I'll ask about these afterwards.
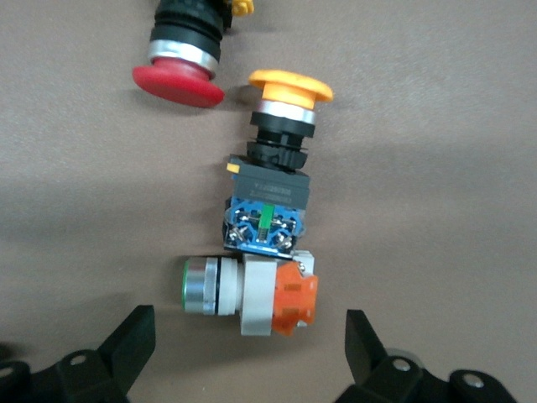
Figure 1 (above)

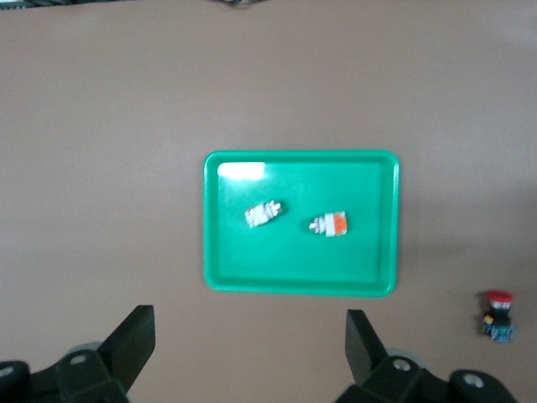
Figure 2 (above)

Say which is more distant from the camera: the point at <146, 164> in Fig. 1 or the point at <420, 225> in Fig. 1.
the point at <420, 225> in Fig. 1
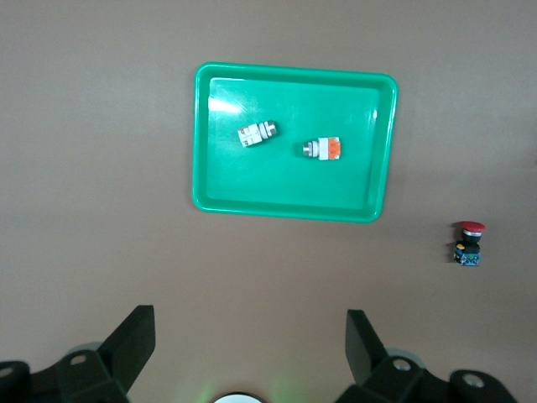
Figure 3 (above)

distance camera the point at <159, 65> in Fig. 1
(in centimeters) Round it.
13 centimeters
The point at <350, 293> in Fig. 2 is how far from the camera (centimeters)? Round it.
57 centimeters
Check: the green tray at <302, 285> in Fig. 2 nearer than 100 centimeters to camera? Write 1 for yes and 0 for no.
1
